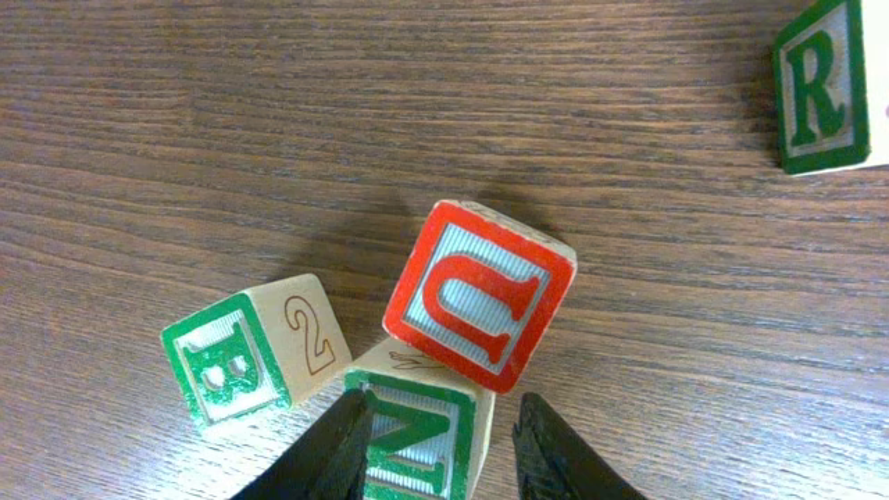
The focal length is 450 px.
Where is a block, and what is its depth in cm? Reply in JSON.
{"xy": [489, 272], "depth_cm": 8.6}
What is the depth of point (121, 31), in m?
0.14
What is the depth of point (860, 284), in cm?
9.6
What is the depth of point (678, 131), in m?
0.10
